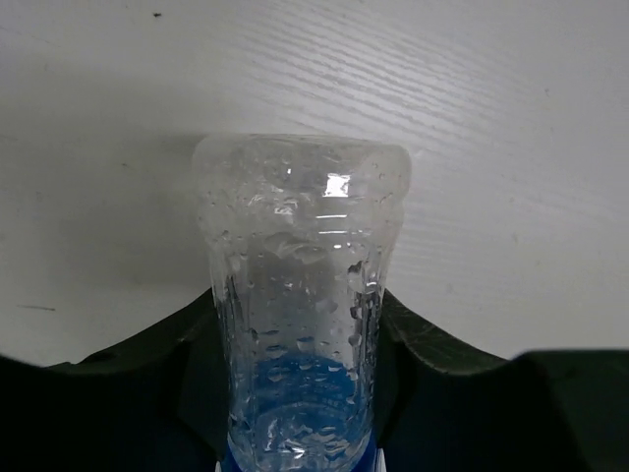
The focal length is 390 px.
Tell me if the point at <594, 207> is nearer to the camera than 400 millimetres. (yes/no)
yes

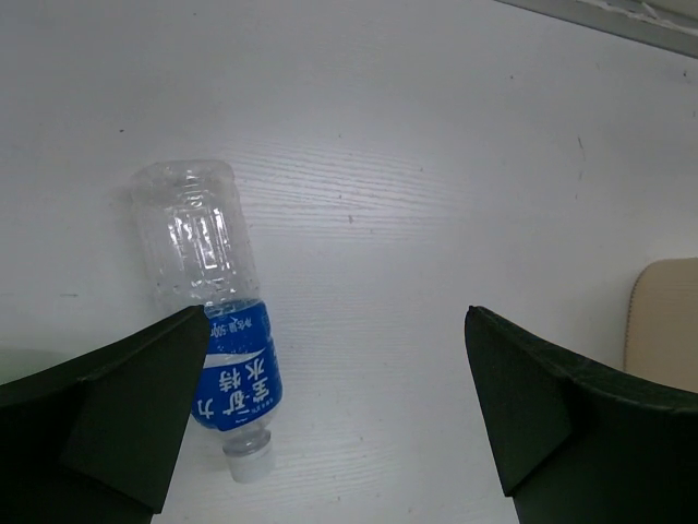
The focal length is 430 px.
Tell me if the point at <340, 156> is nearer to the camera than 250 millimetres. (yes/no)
no

